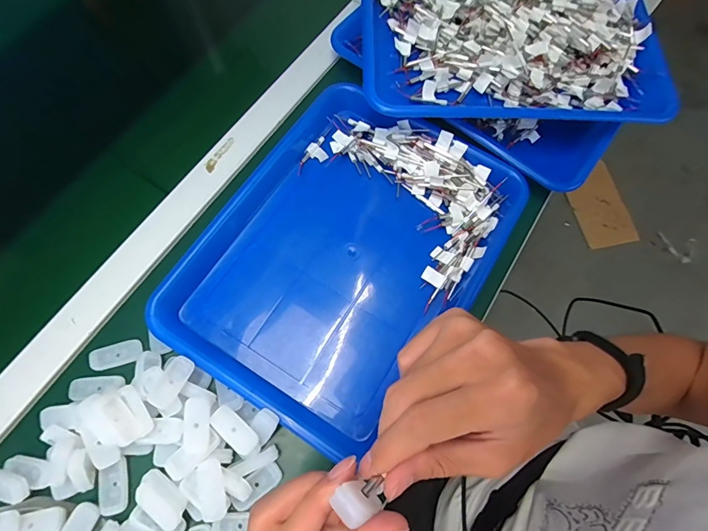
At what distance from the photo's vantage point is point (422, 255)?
0.39 metres

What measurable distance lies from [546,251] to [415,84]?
32.82 inches

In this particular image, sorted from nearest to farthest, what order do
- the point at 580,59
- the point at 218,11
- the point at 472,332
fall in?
1. the point at 472,332
2. the point at 580,59
3. the point at 218,11

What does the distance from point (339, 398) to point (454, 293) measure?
0.15 metres

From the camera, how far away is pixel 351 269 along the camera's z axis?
38.3 centimetres

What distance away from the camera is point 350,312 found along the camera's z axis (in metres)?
0.37

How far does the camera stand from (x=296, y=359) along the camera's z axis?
350mm

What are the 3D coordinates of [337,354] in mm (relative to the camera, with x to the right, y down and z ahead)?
(-15, 81, 354)

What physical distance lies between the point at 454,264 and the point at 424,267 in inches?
1.20

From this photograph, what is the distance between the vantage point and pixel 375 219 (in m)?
0.40

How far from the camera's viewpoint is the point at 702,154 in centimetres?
100.0

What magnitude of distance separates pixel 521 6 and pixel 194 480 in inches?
21.73

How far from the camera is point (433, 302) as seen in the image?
37.6cm

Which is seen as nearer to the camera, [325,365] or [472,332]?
[472,332]

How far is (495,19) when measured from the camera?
1.355ft

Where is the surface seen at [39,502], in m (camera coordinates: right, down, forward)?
(-0.241, 0.182, 0.300)

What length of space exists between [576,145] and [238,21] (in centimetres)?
75.2

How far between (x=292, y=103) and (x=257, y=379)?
307mm

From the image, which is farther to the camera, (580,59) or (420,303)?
(580,59)

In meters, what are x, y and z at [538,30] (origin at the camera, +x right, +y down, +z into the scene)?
(0.192, -0.245, 0.405)

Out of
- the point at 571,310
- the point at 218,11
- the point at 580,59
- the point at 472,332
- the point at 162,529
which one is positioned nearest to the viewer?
the point at 472,332

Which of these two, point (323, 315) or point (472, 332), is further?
point (323, 315)

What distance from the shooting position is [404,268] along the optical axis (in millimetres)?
381
